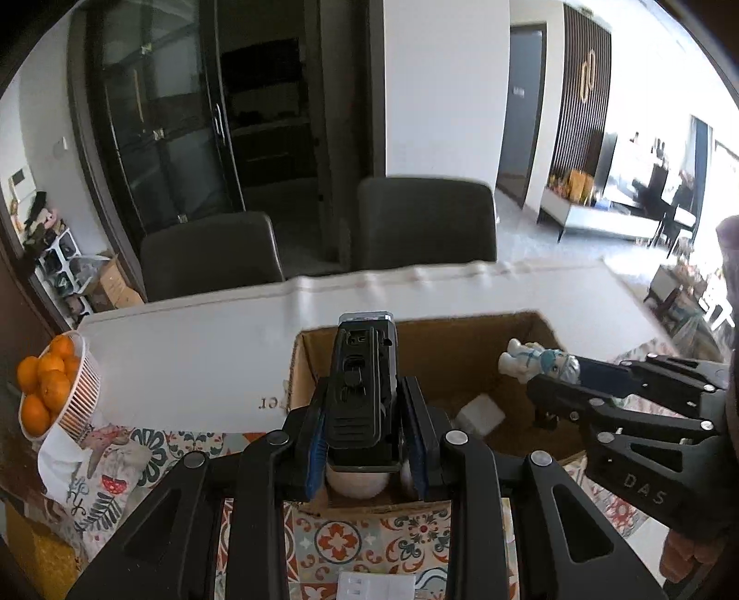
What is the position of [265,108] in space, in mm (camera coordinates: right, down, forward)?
(-1090, -2219, 2336)

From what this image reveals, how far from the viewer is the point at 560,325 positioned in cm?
43.6

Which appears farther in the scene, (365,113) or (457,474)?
(365,113)

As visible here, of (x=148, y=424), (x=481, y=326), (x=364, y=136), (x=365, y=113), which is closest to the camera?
(x=481, y=326)

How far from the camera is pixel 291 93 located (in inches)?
89.43

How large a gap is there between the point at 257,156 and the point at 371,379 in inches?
129.06

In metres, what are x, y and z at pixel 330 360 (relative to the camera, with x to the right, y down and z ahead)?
(-0.034, 0.044, 0.265)

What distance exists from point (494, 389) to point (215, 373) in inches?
16.05

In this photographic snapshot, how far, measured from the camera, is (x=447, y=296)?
49.6 centimetres

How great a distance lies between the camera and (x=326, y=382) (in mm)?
110

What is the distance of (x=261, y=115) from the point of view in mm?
2382

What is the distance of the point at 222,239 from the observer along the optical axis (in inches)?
20.73

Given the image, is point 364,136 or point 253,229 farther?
point 364,136

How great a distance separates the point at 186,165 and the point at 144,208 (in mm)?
390

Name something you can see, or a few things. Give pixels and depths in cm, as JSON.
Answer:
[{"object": "open cardboard box", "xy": [467, 351], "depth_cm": 27.6}, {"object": "white block", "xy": [481, 413], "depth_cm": 29.0}, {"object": "figurine", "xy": [541, 363], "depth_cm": 13.7}]

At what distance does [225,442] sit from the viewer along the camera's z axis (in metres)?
0.31

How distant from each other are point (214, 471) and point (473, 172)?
151.5 centimetres

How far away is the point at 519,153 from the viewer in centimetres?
288.7
